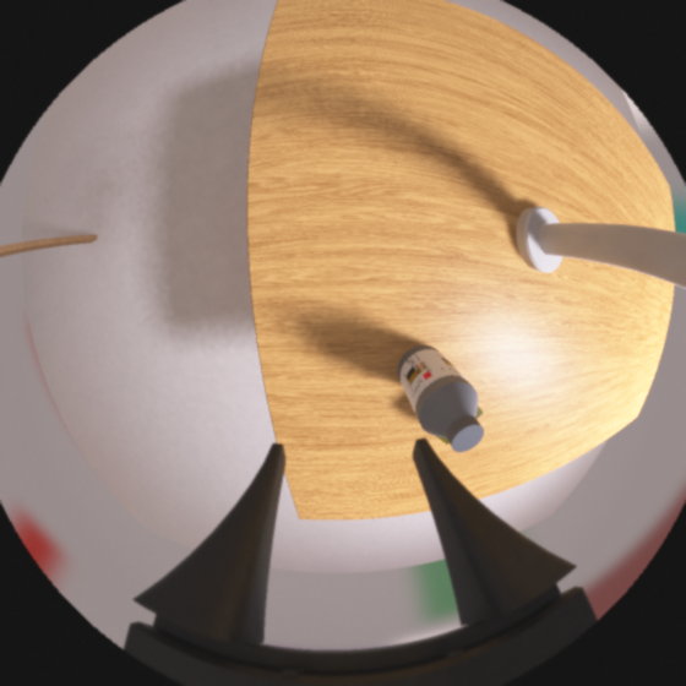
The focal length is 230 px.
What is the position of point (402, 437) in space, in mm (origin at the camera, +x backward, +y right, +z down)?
(-322, 88, 141)

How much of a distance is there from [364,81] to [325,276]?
26.4 centimetres

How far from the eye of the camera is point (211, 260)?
1044 millimetres

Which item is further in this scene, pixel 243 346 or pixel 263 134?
pixel 243 346

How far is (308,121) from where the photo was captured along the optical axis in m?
0.178

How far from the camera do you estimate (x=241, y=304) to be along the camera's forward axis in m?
1.132

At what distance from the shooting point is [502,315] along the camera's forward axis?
0.259 meters

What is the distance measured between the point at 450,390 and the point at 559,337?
0.285m

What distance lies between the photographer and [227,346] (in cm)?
121.0

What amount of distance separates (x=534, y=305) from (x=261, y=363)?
15.05 inches

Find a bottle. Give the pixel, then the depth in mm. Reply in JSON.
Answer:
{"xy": [441, 397], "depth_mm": 182}

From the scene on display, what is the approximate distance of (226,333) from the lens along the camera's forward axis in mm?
1185

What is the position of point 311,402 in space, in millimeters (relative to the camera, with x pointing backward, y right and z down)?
(-296, -41, 77)

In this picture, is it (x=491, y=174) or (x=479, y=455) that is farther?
(x=479, y=455)

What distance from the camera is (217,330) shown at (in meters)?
1.176

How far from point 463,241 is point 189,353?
1477mm

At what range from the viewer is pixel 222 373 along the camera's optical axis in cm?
126.8
